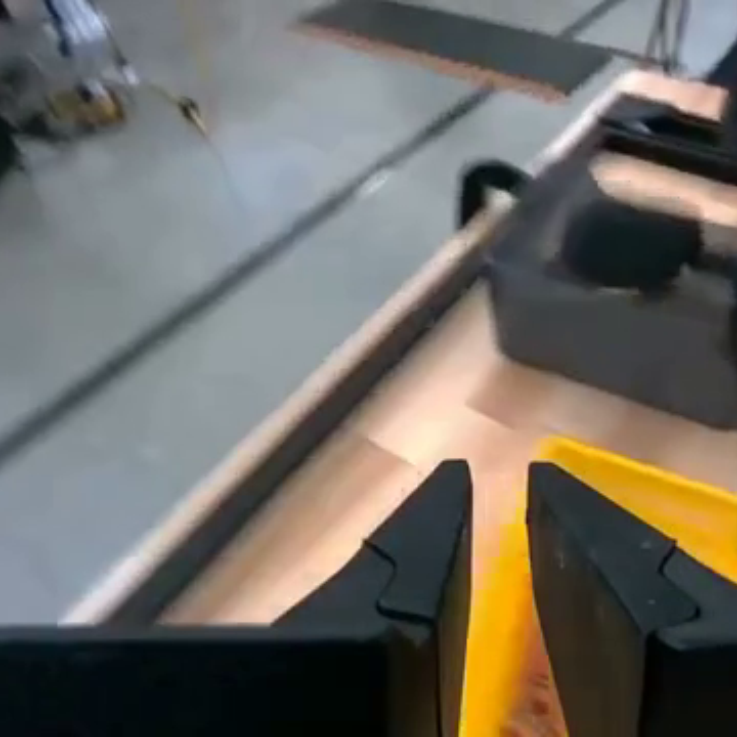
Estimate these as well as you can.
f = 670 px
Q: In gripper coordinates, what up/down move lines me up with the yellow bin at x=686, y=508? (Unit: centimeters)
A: Move the gripper 11.5 centimeters down.
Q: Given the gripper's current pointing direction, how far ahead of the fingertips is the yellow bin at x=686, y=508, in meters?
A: About 0.183 meters.
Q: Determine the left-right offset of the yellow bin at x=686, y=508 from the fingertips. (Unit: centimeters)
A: Something like 10.9 centimeters to the right.
